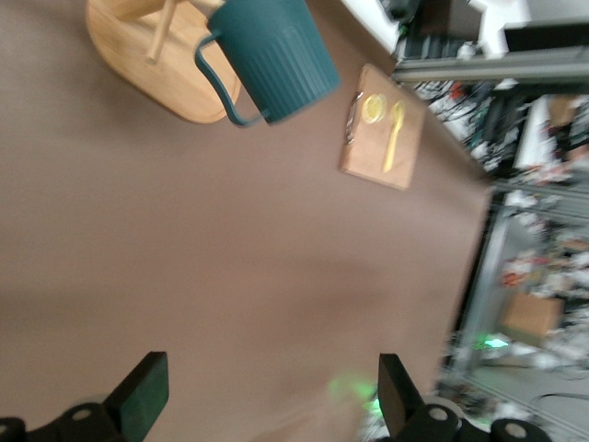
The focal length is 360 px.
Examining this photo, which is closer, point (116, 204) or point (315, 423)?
point (116, 204)

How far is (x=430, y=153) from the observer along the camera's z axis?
1146 mm

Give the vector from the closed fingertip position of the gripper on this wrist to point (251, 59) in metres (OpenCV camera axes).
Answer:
(-0.026, -0.194, 0.118)

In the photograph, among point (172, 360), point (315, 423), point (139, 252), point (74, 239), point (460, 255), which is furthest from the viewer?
point (460, 255)

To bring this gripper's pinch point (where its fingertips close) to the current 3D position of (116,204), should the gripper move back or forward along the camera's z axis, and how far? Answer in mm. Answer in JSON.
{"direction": "forward", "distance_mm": 300}

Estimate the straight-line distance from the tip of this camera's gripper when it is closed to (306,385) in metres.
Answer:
0.821

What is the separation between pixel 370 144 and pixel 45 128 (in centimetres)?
64.7

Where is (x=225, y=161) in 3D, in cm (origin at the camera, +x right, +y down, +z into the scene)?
(-11.7, -10.2, 57.5)

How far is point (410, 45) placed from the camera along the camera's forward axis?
0.863 metres

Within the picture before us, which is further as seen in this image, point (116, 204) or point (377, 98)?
point (377, 98)

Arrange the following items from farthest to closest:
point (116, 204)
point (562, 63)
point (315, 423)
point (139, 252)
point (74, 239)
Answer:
1. point (315, 423)
2. point (562, 63)
3. point (139, 252)
4. point (116, 204)
5. point (74, 239)

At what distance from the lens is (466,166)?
1428 mm

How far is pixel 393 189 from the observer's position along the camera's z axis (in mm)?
1015

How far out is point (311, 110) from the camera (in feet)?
2.282

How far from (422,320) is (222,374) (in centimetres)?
102.5

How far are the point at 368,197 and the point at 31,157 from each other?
719 mm

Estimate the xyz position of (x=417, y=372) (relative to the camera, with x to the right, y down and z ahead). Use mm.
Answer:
(526, 646, 1554)

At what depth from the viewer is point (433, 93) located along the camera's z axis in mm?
1047

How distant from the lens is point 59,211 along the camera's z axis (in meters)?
0.418

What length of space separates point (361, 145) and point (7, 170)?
64.6cm

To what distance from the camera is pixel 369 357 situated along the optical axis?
3.780 feet

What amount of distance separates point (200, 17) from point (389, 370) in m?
0.514

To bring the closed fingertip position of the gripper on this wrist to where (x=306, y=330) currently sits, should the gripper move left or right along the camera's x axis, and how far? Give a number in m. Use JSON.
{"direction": "right", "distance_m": 0.033}

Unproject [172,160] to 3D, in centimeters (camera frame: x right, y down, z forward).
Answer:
(-17.8, -9.2, 50.9)

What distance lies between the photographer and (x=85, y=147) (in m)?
0.423

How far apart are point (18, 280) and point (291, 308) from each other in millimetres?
506
